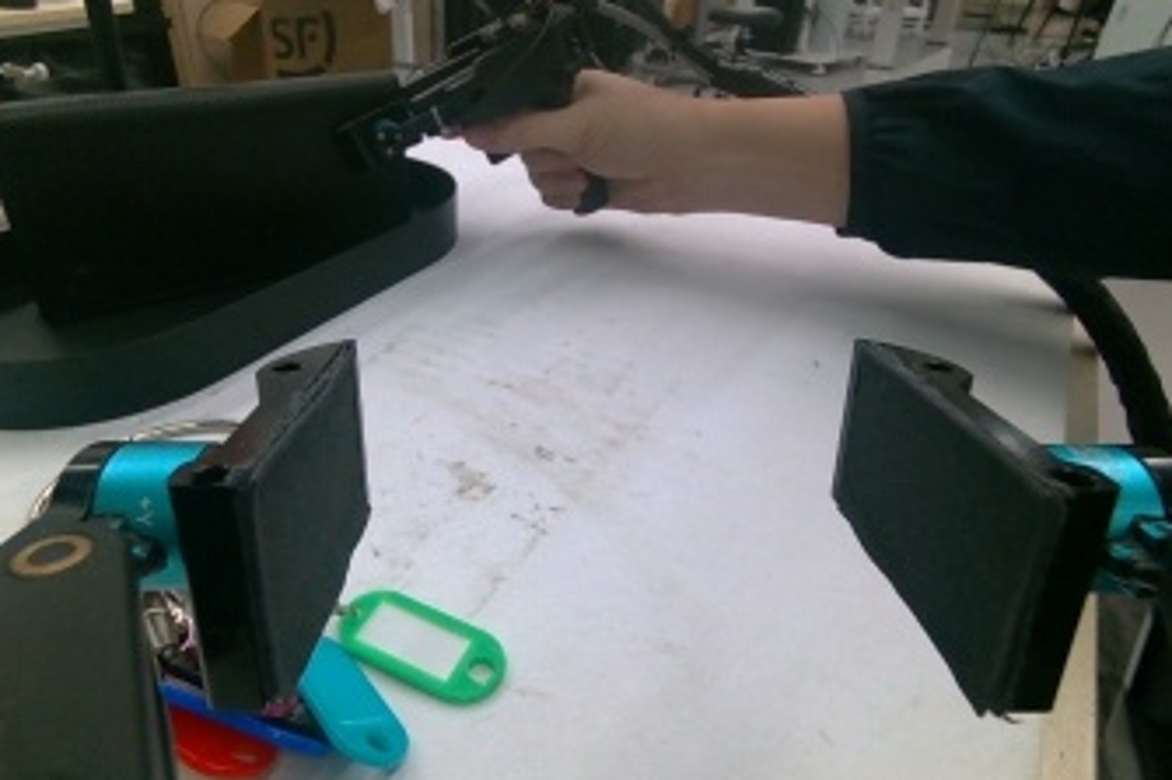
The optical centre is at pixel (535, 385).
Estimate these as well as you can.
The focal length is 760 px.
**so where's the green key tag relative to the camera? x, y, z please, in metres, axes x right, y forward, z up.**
(-0.035, 0.207, -0.069)

